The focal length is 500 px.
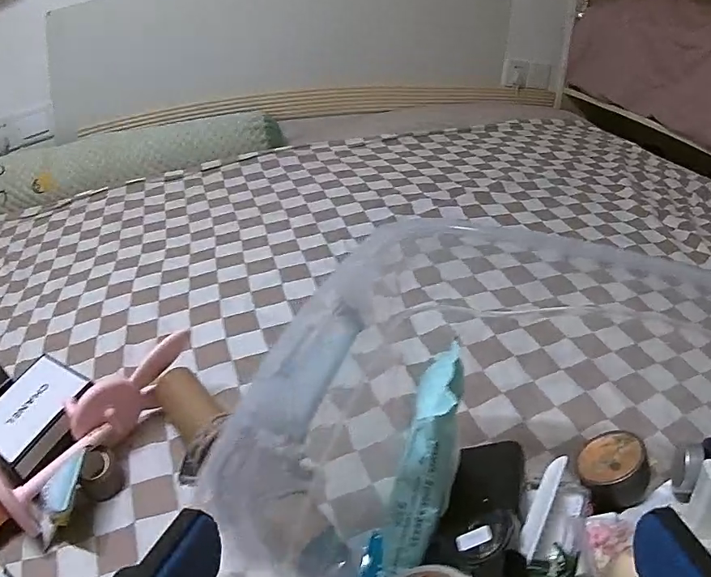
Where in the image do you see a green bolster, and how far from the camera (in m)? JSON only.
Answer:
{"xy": [87, 172], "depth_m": 0.917}

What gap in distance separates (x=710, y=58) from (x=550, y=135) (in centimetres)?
47.3

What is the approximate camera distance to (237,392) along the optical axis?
0.458 metres

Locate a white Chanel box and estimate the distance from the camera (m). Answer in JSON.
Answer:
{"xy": [30, 411], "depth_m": 0.375}

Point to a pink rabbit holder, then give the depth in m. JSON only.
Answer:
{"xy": [103, 406], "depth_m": 0.369}

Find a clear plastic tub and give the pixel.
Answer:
(298, 383)

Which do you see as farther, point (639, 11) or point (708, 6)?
point (639, 11)

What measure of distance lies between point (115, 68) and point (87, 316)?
68.3 cm

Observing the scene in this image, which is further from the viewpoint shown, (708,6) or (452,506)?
(708,6)

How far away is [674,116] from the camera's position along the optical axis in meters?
1.020

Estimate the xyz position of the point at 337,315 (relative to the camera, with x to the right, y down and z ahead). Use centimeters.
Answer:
(-0.9, 1.3, 24.1)

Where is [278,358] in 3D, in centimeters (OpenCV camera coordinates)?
(-3.1, 2.8, 19.9)

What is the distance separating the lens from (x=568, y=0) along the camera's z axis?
1226 mm

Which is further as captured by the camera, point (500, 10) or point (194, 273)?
point (500, 10)

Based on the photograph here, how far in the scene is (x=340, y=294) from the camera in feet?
0.816

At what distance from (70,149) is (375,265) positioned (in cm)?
96.0

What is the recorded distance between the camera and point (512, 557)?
0.246 metres

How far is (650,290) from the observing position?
28.1 centimetres

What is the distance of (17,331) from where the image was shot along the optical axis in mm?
550

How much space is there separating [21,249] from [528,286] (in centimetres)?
83.6

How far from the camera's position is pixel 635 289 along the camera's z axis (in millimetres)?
284
